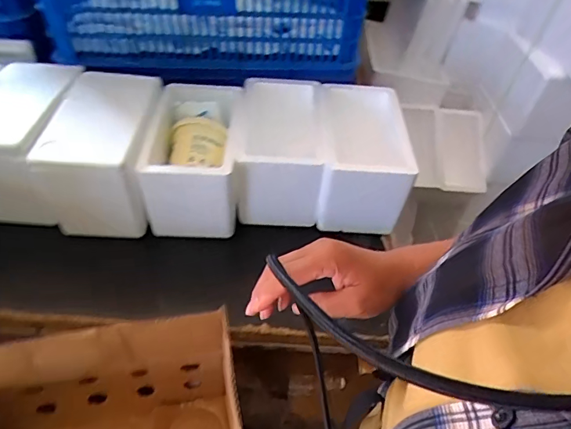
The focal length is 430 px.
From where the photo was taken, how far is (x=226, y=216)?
72.5 centimetres

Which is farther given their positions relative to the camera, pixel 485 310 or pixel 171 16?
pixel 171 16

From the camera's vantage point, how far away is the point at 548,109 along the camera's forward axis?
94.9 cm

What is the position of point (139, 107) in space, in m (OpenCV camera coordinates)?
(-0.241, -0.177, 0.710)

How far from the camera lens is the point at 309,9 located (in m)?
0.776

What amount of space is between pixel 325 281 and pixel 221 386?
44.1 centimetres

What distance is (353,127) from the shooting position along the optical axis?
0.796m

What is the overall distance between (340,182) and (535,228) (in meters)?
0.433

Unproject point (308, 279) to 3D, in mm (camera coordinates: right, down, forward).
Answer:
(20, 57, 376)

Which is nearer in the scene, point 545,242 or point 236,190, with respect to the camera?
point 545,242

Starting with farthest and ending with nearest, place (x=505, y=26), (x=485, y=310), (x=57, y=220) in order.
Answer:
(x=505, y=26) > (x=57, y=220) > (x=485, y=310)

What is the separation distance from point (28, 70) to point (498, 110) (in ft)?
3.275

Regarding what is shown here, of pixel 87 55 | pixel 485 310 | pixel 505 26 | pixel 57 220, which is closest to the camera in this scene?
pixel 485 310

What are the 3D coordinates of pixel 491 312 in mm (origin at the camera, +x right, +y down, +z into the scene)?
(121, 57, 252)

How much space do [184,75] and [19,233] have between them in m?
0.404

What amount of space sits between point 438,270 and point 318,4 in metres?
0.617

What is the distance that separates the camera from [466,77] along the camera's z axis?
1153 millimetres

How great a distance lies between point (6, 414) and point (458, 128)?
1.160m

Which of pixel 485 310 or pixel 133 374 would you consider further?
pixel 133 374

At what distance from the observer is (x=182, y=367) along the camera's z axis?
65.6 centimetres

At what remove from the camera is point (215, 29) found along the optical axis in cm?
78.9

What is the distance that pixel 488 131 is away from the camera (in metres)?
1.074

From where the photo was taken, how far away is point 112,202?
2.287 feet
